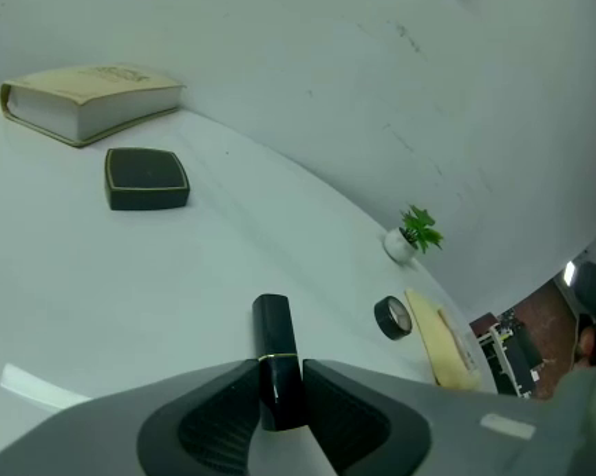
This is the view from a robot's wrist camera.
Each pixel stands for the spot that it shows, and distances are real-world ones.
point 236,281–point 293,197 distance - 0.181 m.
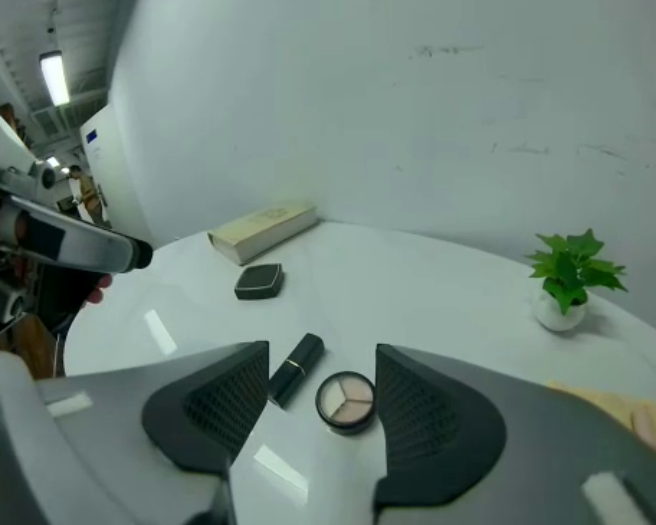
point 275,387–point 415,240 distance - 0.330 m.
